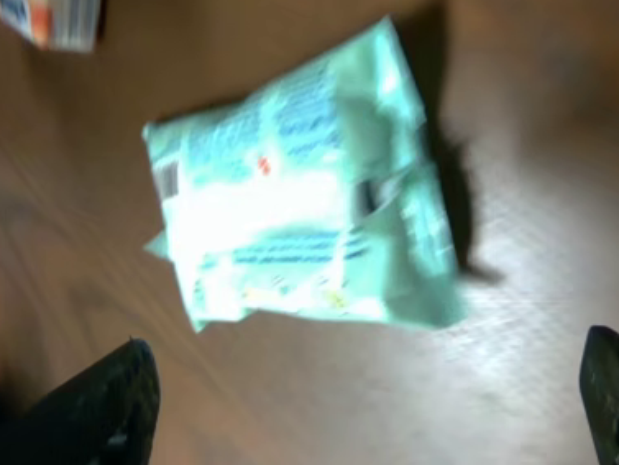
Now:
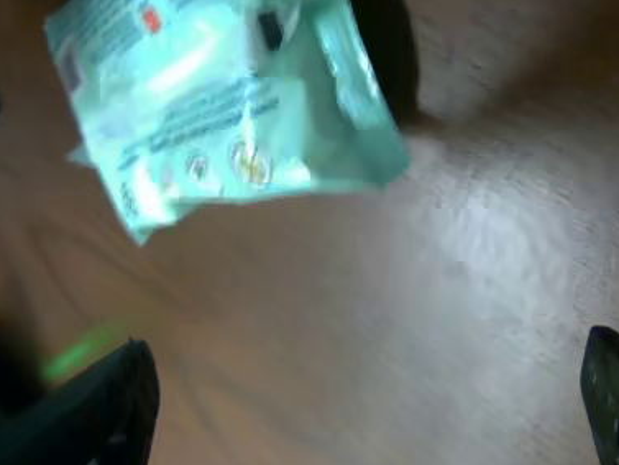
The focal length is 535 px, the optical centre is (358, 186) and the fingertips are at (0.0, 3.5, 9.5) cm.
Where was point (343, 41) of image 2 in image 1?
[424, 211]
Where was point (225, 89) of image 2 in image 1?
[321, 233]
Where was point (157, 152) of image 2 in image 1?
[240, 264]
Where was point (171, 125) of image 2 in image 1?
[261, 247]
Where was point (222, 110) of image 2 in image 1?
[315, 248]
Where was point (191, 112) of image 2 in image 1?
[283, 242]
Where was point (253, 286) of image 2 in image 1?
[296, 384]
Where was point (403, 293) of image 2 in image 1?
[438, 412]
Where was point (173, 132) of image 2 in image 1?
[261, 253]
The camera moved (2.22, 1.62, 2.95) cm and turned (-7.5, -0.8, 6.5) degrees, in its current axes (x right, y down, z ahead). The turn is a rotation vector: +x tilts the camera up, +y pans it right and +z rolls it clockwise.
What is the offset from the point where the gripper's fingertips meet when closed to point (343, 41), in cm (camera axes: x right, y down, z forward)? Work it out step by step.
Match in image 1: (424, 211)
Lens distortion: small
With the camera's turn undone = (424, 211) rotated by (7.5, 0.8, -6.5) degrees = (430, 133)
Shift in y = 133 − 41 = 92 px
Pixels from centre = 133 − 186 = -53 px
Depth = (focal length × move down − pixels from centre × move ahead) ÷ shift = (535 × 1.62 − (-53) × 2.95) ÷ 92 = (866.7 − (-156.35)) ÷ 92 = 1023.05 ÷ 92 = 11.1 cm
Right of the camera = (x − centre x) × depth ÷ focal length = (343 − 358) × 11.1 ÷ 535 = -0.3 cm
Down from the camera = (y − centre y) × depth ÷ focal length = (41 − 186) × 11.1 ÷ 535 = -3.0 cm
Offset = (right, down, depth) − fingertips = (-0.3, -3.0, 11.1) − (0.0, 3.5, 9.5) = (-0.3, -6.5, 1.6) cm
Between the fingers? no
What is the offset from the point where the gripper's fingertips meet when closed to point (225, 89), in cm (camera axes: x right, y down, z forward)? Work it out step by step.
Match in image 1: (321, 233)
Lens distortion: small
With the camera's turn undone = (321, 233) rotated by (7.5, 0.8, -6.5) degrees = (330, 166)
Shift in x = 330 − 225 = 105 px
Pixels from centre = 330 − 358 = -28 px
Depth = (focal length × move right − pixels from centre × move ahead) ÷ shift = (535 × 2.22 − (-28) × 2.95) ÷ 105 = (1187.7 − (-82.6)) ÷ 105 = 1270.3 ÷ 105 = 12.1 cm
Right of the camera = (x − centre x) × depth ÷ focal length = (225 − 358) × 12.1 ÷ 535 = -3.0 cm
Down from the camera = (y − centre y) × depth ÷ focal length = (89 − 186) × 12.1 ÷ 535 = -2.2 cm
Offset = (right, down, depth) − fingertips = (-3.0, -2.2, 12.1) − (0.0, 3.5, 9.5) = (-3.0, -5.7, 2.6) cm
Between the fingers? no
